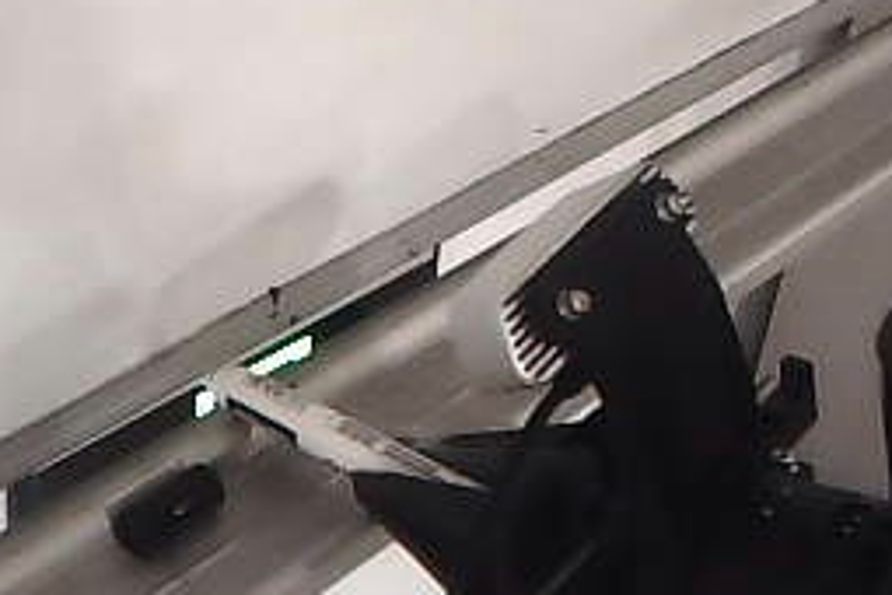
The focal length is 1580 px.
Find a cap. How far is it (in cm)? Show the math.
Pixel: (166, 505)
Edges: (116, 544), (223, 478)
Apparent size = √((223 - 116)² + (544 - 478)²) = 126 px
Real size ≈ 3.8 cm
Depth = focal length × real size / apparent size = 1580 × 3.8 / 126 = 47.7 cm
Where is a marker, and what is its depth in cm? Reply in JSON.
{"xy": [309, 425], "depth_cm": 47.4}
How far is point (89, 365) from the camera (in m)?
0.46
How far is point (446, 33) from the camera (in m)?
0.50
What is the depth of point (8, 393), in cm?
43.9
